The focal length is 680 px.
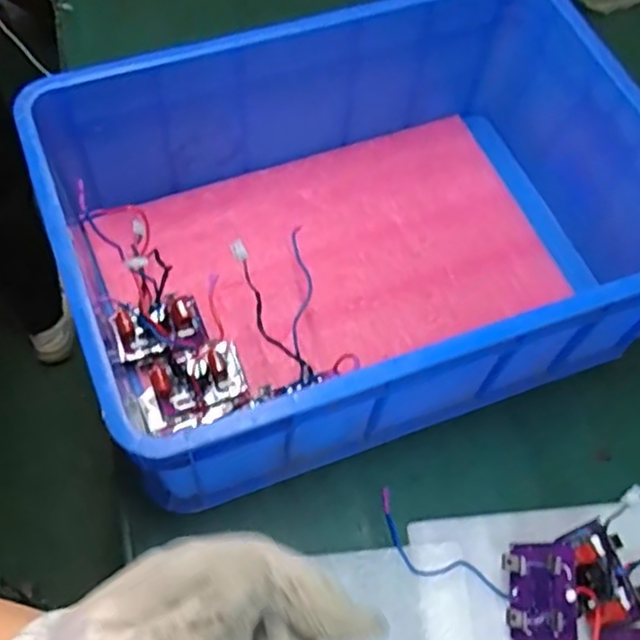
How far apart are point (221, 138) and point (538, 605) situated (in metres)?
0.63

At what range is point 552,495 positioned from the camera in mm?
736

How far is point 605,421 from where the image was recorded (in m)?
0.77

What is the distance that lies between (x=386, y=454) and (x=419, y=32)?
0.50 m

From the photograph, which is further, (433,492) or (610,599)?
(433,492)

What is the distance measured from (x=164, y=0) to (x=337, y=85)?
465 millimetres

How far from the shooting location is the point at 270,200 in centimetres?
87.5

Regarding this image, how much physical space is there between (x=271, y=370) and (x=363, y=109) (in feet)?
1.23

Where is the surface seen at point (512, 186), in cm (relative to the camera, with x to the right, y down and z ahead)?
(26.5, -17.9, 96.7)

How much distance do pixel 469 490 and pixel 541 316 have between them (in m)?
0.23

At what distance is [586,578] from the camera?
0.62 metres

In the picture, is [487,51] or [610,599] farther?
[487,51]

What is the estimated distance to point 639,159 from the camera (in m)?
0.77

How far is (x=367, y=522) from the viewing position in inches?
27.59

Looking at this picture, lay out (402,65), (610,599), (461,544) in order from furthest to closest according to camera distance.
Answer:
(402,65) > (461,544) > (610,599)

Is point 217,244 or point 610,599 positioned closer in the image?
point 610,599

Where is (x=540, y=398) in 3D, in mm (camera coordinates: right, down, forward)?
(253, 93, 776)

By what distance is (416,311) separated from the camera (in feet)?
2.65

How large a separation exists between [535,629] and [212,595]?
517 millimetres

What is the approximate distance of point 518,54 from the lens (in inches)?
35.13

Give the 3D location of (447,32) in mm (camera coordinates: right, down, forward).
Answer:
(152, -339, 866)

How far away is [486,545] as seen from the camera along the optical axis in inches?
26.39

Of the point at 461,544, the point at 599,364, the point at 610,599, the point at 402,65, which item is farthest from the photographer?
the point at 402,65
